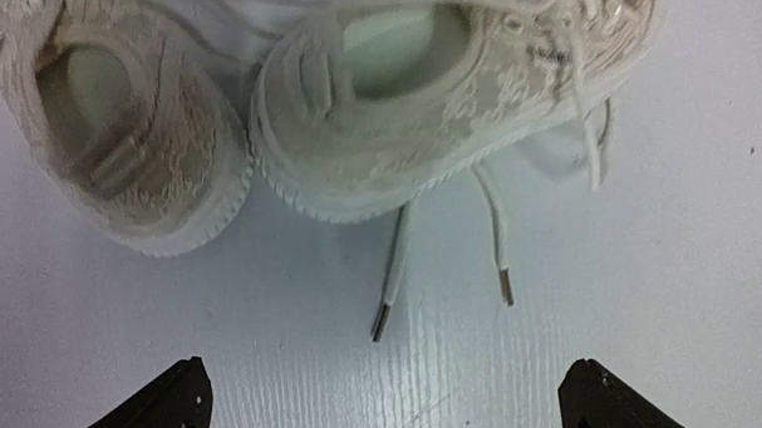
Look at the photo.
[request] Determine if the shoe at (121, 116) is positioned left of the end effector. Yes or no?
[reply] yes
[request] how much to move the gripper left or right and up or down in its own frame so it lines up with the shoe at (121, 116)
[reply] 3.1 inches left, 2.2 inches up
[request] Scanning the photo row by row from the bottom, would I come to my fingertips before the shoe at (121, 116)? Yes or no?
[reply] yes
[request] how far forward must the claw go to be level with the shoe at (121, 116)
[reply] about 1.6 inches
